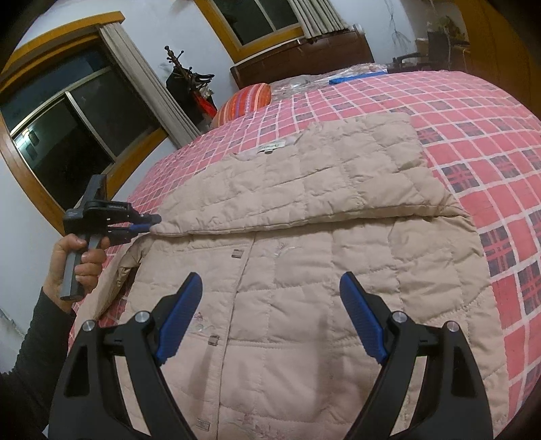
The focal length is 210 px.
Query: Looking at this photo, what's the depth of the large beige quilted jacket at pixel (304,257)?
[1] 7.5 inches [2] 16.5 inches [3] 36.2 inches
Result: 1
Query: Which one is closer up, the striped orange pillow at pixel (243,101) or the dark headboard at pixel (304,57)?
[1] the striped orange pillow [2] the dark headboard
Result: 1
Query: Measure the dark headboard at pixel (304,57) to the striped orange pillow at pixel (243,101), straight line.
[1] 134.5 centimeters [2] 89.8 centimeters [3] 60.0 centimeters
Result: 1
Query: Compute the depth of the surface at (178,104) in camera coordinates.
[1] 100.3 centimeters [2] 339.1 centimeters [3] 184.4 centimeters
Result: 3
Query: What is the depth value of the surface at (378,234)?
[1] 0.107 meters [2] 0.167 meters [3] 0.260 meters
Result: 2
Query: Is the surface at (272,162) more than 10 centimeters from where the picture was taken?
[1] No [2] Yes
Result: 2
